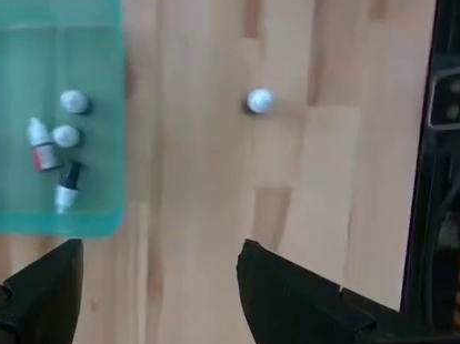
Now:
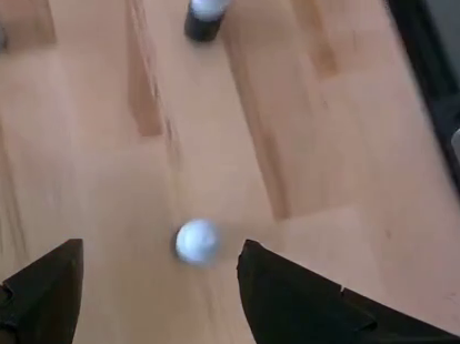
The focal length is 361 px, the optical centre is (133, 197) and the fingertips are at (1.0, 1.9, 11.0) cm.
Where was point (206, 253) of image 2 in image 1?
[261, 109]
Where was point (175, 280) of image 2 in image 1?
[237, 124]
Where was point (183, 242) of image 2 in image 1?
[251, 99]
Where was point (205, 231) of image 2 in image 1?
[267, 94]
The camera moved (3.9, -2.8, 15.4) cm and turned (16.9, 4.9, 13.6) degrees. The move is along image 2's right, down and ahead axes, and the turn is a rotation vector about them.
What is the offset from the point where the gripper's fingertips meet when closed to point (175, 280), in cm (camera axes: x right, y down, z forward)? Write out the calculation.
In image 1: (237, 124)
Lens distortion: small
Corrected for the turn = (237, 124) rotated by (-16.9, -4.9, -13.6) degrees = (196, 213)
Parallax in y = 213 - 280 = -67 px
Pixels from centre = 213 - 197 = 16 px
Depth = (focal length × move down - pixels from centre × move ahead) / parallax = (361 × (-2.8) - 16 × 15.4) / (-67) = (-1010.8 - 246.4) / (-67) = -1257.2 / (-67) = 18.8 cm
Right of the camera = (x - centre x) × depth / focal length = (175 - 133) × 18.8 / 361 = 2.2 cm
Down from the camera = (y - centre y) × depth / focal length = (280 - 197) × 18.8 / 361 = 4.3 cm
Offset = (right, down, depth) - fingertips = (2.2, 4.3, 18.8) - (1.0, 1.9, 11.0) = (1.2, 2.4, 7.8) cm
Between the fingers? no
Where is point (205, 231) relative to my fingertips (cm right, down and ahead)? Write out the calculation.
In image 1: (267, 94)
Lens distortion: small
Corrected for the turn = (267, 94) rotated by (-16.9, -4.9, -13.6) degrees = (214, 181)
Parallax in y = 181 - 231 = -50 px
Pixels from centre = 181 - 197 = -16 px
Depth = (focal length × move down - pixels from centre × move ahead) / parallax = (361 × (-2.8) - (-16) × 15.4) / (-50) = (-1010.8 - (-246.4)) / (-50) = -764.4 / (-50) = 15.3 cm
Right of the camera = (x - centre x) × depth / focal length = (205 - 133) × 15.3 / 361 = 3.1 cm
Down from the camera = (y - centre y) × depth / focal length = (231 - 197) × 15.3 / 361 = 1.4 cm
Offset = (right, down, depth) - fingertips = (3.1, 1.4, 15.3) - (1.0, 1.9, 11.0) = (2.1, -0.5, 4.3) cm
Between the fingers? no
